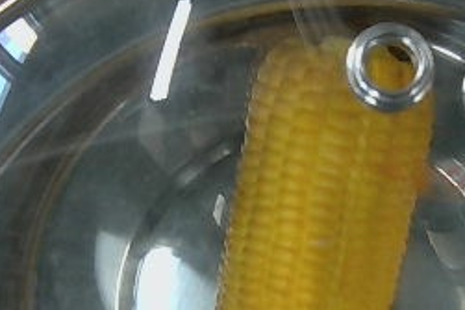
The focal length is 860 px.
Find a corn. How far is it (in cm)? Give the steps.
Pixel: (332, 166)
Edge pixels: (228, 226), (403, 255)
Size in pixels = √((403 − 228)² + (255 − 226)²) = 177 px
Physical size ≈ 4.9 cm
Depth = focal length × physical size / size in pixels = 860 × 4.9 / 177 = 23.8 cm
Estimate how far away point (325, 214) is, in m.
0.22
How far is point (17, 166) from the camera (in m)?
0.20
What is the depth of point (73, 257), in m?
0.25
